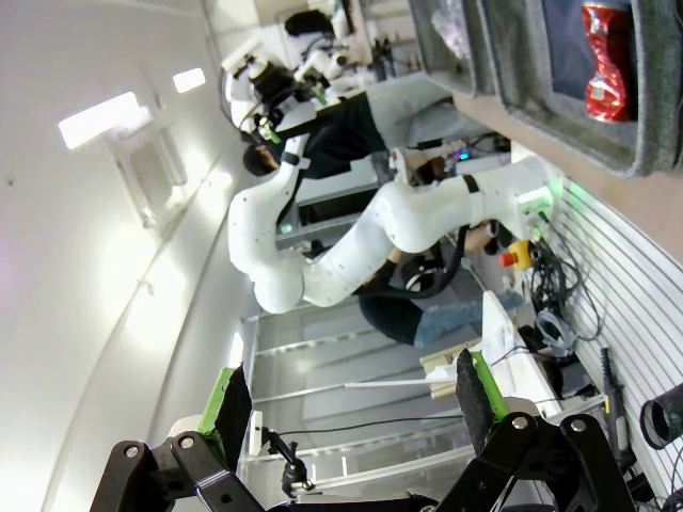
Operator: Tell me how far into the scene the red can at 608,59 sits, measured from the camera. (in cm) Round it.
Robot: Maybe 26 cm.
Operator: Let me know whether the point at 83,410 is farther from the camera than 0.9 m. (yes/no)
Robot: Yes.
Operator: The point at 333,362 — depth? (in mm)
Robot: Roughly 3815 mm from the viewpoint.
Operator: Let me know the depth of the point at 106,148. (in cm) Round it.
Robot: Looks like 230 cm.
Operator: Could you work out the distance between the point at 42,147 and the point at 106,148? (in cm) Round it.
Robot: Looks like 65 cm.
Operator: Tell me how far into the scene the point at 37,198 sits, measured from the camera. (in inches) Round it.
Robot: It's roughly 63 in from the lens.
